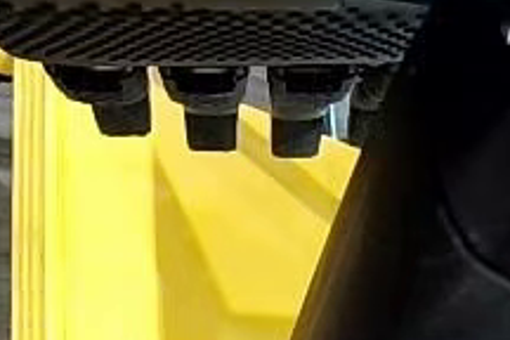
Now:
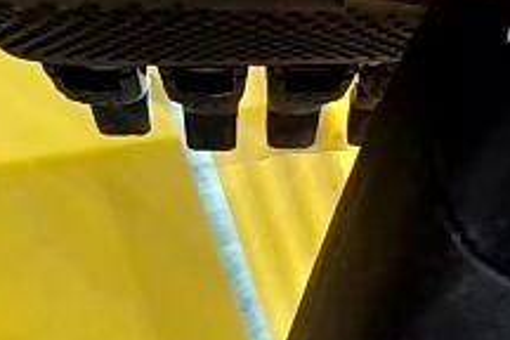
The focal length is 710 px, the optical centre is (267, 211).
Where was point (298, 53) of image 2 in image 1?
on the gripper
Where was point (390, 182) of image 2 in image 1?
on the gripper
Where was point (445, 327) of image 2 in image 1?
on the gripper
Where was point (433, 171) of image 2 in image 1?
on the gripper
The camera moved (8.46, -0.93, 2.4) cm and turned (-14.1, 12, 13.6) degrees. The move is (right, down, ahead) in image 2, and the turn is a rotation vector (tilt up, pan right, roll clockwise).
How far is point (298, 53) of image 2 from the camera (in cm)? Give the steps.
Same point in image 1: it moves with the camera, so can't triangulate
Depth ≈ 9.4 cm
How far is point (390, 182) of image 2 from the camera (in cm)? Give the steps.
Same point in image 1: it moves with the camera, so can't triangulate
Depth ≈ 6.3 cm
